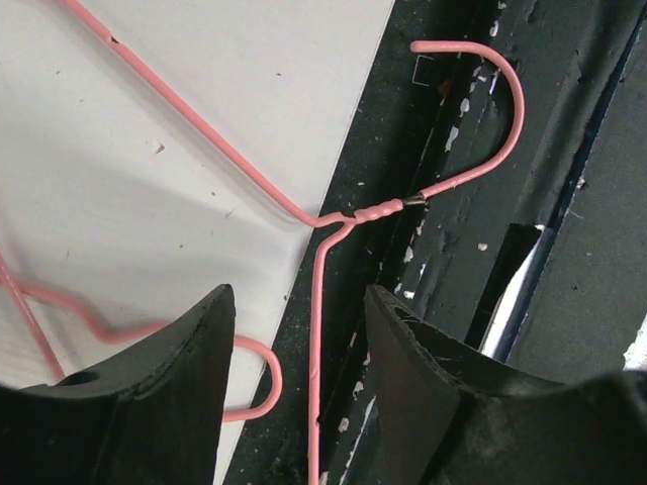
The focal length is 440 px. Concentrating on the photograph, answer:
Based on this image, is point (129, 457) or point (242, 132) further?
point (242, 132)

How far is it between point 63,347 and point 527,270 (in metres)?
0.20

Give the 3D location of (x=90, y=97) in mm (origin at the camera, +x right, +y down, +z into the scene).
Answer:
(-91, -56, 164)

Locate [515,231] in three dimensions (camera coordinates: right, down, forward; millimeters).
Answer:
(84, -5, 193)

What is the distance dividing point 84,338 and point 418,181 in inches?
6.12

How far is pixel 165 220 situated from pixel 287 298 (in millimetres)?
60

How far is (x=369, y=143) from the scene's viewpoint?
0.619 ft

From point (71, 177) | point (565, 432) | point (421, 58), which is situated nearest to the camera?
point (565, 432)

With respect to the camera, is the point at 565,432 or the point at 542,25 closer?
the point at 565,432

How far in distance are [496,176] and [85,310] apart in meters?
0.18

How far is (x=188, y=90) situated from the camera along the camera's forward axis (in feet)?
0.56

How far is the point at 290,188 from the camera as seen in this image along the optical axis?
18.0cm

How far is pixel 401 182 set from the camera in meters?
0.19

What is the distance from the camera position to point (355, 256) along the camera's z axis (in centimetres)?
19.0

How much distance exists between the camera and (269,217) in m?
0.18

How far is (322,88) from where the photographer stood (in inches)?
7.00

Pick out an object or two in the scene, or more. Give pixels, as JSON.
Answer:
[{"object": "wire", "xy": [315, 344]}]

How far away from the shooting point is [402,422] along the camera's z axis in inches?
3.63
